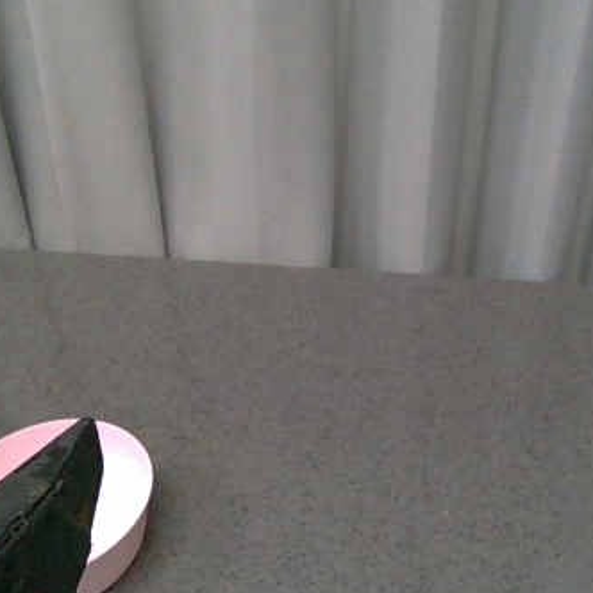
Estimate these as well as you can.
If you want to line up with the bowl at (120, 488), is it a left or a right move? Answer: left
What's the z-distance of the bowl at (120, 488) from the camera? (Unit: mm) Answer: roughly 436 mm
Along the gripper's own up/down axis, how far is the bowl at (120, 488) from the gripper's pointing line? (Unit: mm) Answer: down by 262 mm
